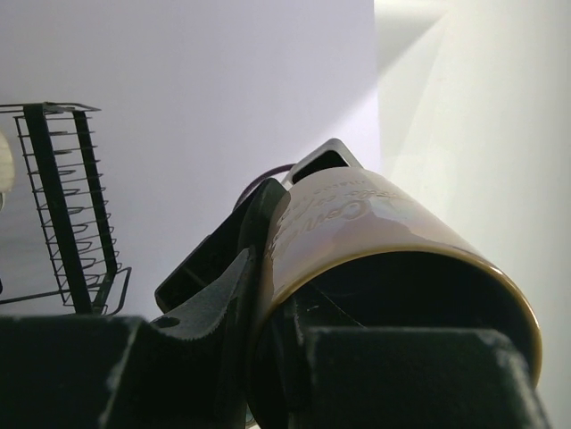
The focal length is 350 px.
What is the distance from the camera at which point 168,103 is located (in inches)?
27.62

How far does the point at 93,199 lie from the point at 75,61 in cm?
28.2

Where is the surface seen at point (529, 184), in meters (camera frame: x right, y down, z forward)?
(0.768, -0.100, 1.081)

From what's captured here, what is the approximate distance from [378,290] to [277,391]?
0.08m

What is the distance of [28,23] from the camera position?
2.045 ft

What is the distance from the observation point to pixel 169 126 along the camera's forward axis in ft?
2.32

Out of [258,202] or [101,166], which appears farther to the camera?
[101,166]

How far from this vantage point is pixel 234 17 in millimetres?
723

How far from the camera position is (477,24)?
37.09 inches

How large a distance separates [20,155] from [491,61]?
116.4cm

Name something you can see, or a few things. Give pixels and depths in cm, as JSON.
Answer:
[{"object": "mug", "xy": [384, 232], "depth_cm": 9.4}]

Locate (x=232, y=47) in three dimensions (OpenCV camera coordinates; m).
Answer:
(-0.109, -0.353, 0.727)

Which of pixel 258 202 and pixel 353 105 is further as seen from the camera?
pixel 353 105

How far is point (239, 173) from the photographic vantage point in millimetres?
756

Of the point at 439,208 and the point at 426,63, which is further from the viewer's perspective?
the point at 439,208

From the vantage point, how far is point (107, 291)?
0.52m

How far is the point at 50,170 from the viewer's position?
0.37m

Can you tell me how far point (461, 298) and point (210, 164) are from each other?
65.5 cm
